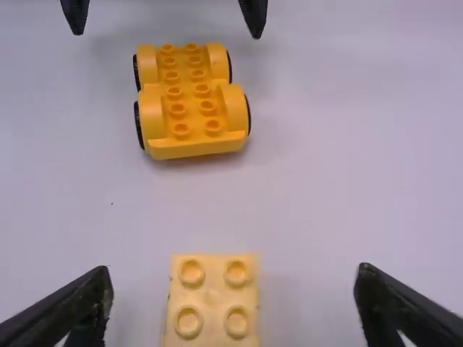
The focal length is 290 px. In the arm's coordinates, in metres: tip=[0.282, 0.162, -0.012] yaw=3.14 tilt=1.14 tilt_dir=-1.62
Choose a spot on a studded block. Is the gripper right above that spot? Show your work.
Studded block: at (213, 299)
Spot straight below the gripper: (232, 286)
Offset right in the picture ≈ -0.007 m
Offset up in the picture ≈ -0.004 m
Picture right, in the arm's axes = (cos(yaw), sin(yaw)) = (cos(3.14), sin(3.14)) = (-1.000, 0.002)
Picture up, in the arm's axes = (-sin(yaw), cos(yaw)) = (-0.002, -1.000)
Move = offset right × picture right + offset up × picture up = -0.007 × (-1.000, 0.002) + (-0.004) × (-0.002, -1.000) = (0.007, 0.004) m
Goal = tip + move = (0.282, 0.162) + (0.007, 0.004) = (0.289, 0.166) m
Length of the move = √(0.007² + 0.004²) = 0.008 m
Lined up (within 0.02 m)? 0.008 < 0.02, so yes
